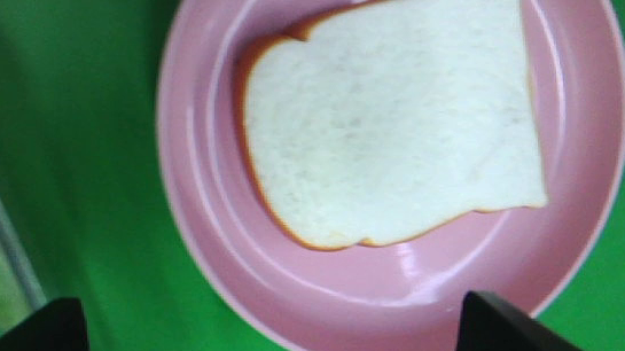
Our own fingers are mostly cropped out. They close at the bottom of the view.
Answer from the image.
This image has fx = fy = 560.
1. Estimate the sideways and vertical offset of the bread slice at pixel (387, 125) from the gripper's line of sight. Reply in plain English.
Aligning the claw with the bread slice at pixel (387, 125) in the tool frame takes 4.8 cm to the right and 1.4 cm up.
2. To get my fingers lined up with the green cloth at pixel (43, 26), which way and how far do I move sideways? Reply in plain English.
Relative to the jaws, the side-to-side position of the green cloth at pixel (43, 26) is 8.5 cm to the left.
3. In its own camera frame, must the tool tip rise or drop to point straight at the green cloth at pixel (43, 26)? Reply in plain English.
Per the wrist feed, pointing the jaws at the green cloth at pixel (43, 26) needs a move up.
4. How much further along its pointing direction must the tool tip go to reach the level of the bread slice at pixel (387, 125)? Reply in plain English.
Counting only the direction the gripper points, the bread slice at pixel (387, 125) is ahead of the jaw tips by 11.9 cm.
